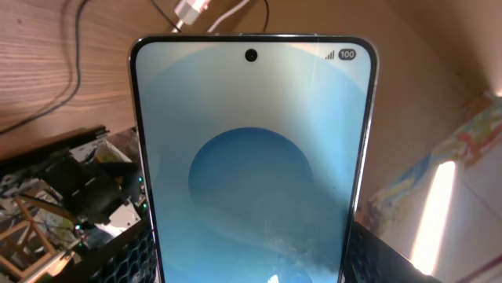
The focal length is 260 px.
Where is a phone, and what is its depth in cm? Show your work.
Location: (253, 103)
Endpoints: (142, 158), (363, 158)
Size in pixels = 363 - 142 = 221 px
True size ~ 7.1 cm
Depth = focal length * true size / size in pixels = 260 * 7.1 / 221 = 8.4 cm
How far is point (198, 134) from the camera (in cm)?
8.1
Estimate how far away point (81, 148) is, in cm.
52.1
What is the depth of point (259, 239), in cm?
9.2
